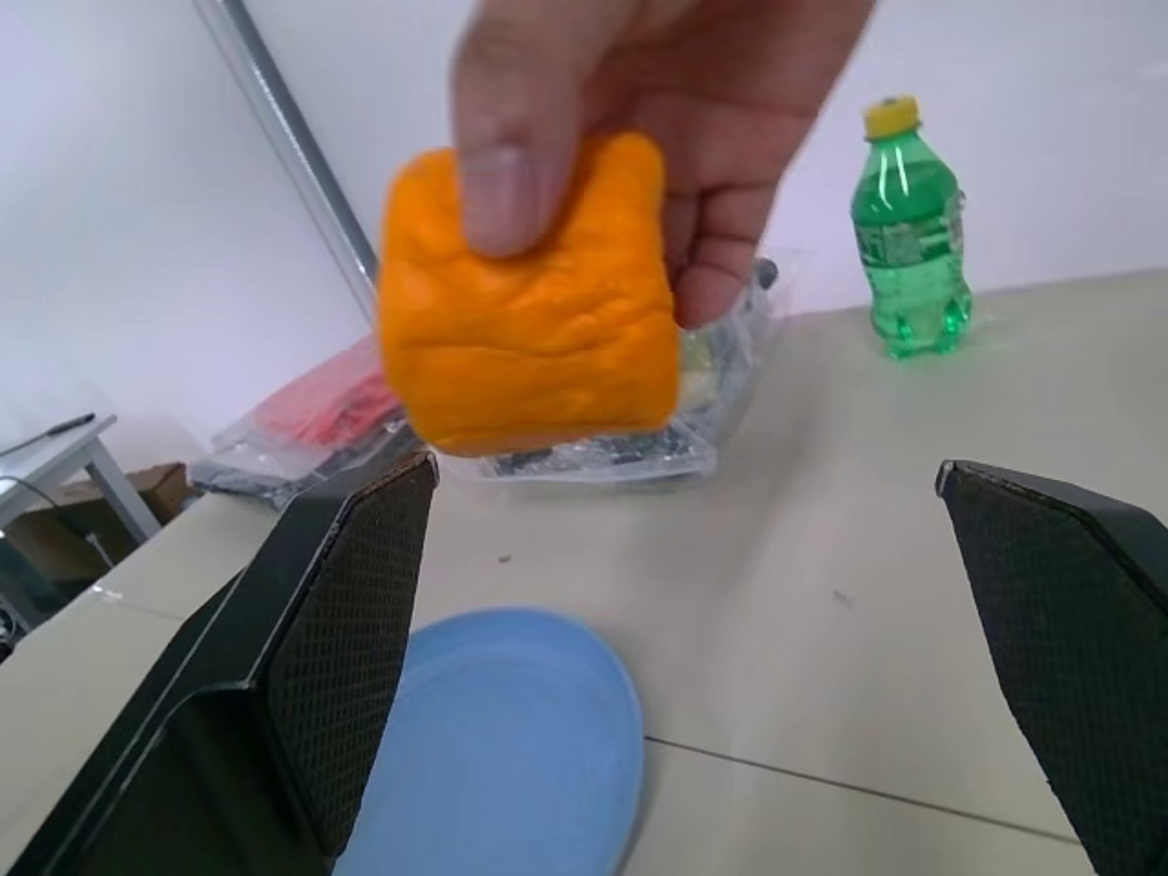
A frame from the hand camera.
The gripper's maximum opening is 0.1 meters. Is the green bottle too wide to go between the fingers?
Nope.

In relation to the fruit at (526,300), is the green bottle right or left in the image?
right

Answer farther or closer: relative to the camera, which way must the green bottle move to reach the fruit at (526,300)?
closer

